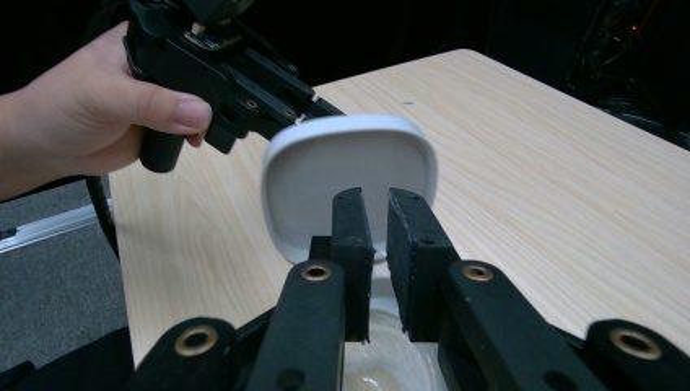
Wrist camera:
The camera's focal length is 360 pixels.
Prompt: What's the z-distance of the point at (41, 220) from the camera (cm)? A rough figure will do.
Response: 115

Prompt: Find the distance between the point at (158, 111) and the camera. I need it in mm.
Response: 173

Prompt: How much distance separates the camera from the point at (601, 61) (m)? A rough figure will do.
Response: 1.63

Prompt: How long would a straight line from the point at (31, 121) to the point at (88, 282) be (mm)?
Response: 1035

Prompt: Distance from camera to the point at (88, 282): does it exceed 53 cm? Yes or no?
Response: Yes

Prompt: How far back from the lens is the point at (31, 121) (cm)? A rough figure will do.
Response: 19

